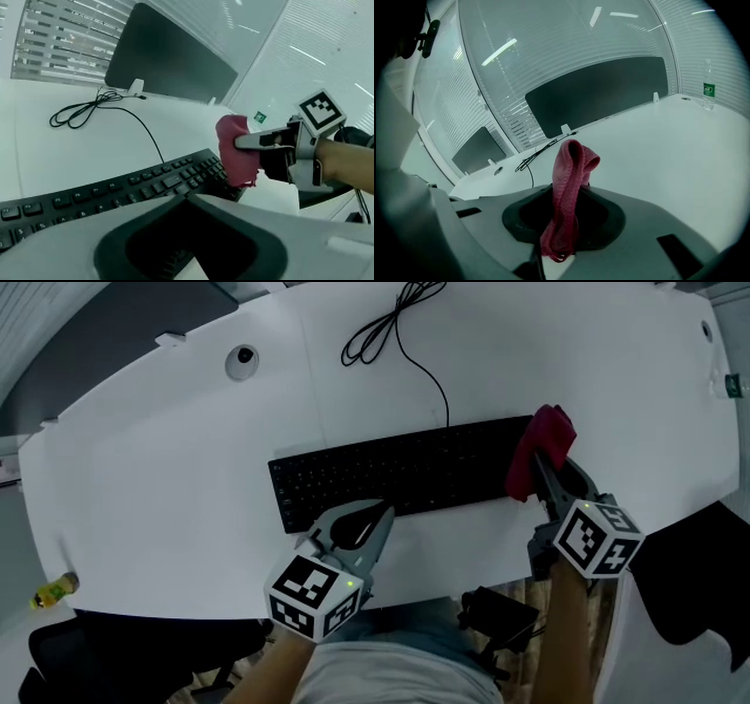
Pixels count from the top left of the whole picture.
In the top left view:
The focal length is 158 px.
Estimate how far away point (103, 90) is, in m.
0.407
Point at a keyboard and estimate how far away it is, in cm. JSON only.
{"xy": [81, 204], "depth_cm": 12.7}
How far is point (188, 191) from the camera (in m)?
0.220
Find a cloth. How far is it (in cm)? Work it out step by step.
Location: (231, 148)
Opposite edges: (232, 114), (245, 187)
Size in the image = sqrt((245 - 232)**2 + (187 - 114)**2) = 74 px
True size ~ 14.7 cm
Distance = focal length * true size / size in the image = 158 * 14.7 / 74 = 31.4 cm
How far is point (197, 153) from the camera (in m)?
0.328
